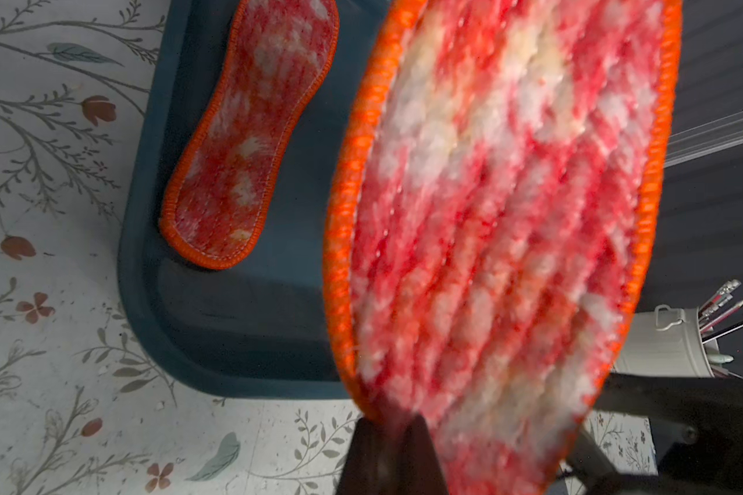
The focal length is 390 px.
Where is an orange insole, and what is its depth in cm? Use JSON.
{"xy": [281, 47], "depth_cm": 27.6}
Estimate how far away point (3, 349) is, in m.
0.161
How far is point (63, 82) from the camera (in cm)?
19.7
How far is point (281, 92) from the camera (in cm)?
26.7
